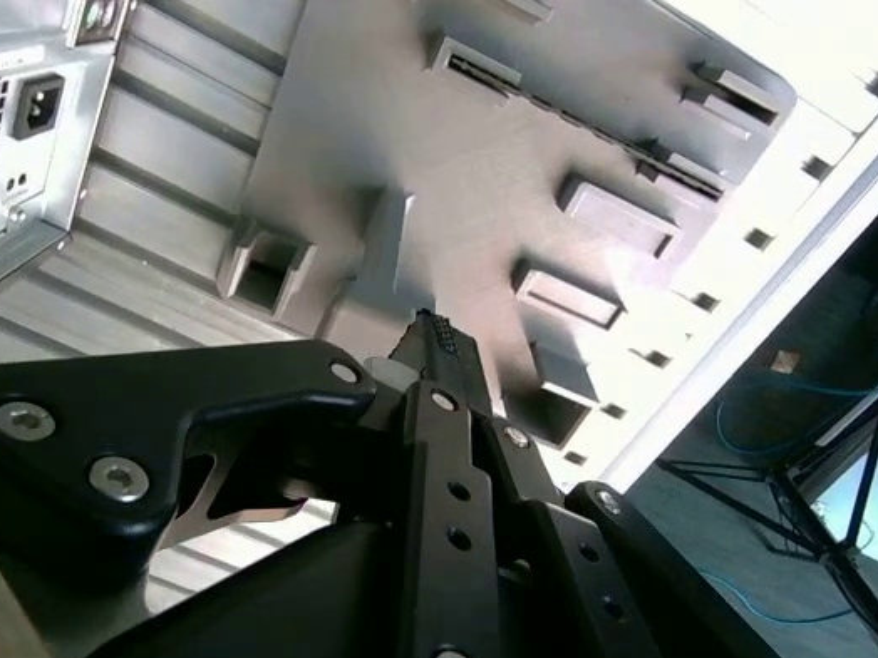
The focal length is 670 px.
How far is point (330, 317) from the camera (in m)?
0.209
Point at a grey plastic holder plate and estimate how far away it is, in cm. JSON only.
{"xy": [369, 118], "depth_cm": 30.6}
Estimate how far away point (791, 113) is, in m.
0.297
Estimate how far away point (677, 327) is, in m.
0.360
